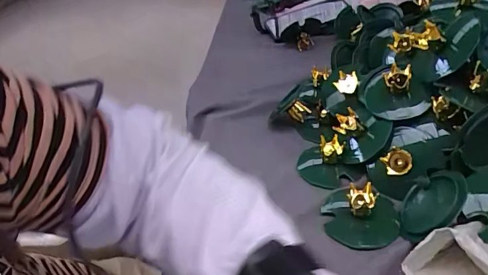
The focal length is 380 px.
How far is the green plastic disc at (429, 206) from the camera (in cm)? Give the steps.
Endpoints: (455, 171), (409, 241)
Real size ≈ 7.9 cm
Apparent size = √((455 - 409)² + (241 - 171)²) = 84 px
Distance from the camera = focal length · real size / apparent size = 380 · 7.9 / 84 = 35.7 cm
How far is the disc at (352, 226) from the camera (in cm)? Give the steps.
Endpoints: (320, 212), (397, 212)
Real size ≈ 7.8 cm
Apparent size = 397 - 320 = 77 px
Distance from the camera = focal length · real size / apparent size = 380 · 7.8 / 77 = 38.5 cm
